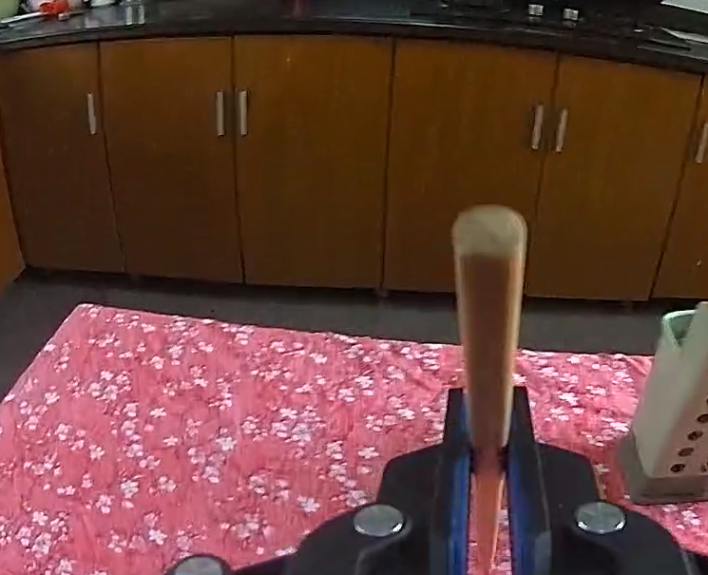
Query: Need depth of pixel [318, 463] from the camera. Measure in centimeters.
Result: 34.3 centimetres
Query: When you look at this picture and think about how far things are from the camera, which would you say is nearer, pixel [538, 363] or pixel [695, 378]?
Result: Pixel [695, 378]
Query: What's the z-distance of pixel [365, 152] from the camera (centimeters)?
Result: 136.9 centimetres
Query: How far is pixel [526, 375] from where the picture was taken (centimeters)?
Result: 40.5 centimetres
Query: Of pixel [443, 367] and pixel [58, 213], which sits deeper in the scene?
Result: Pixel [58, 213]
Query: how far away is pixel [318, 463] from pixel [526, 375]
Measure in centimeters.
Result: 16.5 centimetres
Query: What's the distance between pixel [538, 363] and pixel [443, 367] (centimeters)?
Result: 7.2 centimetres
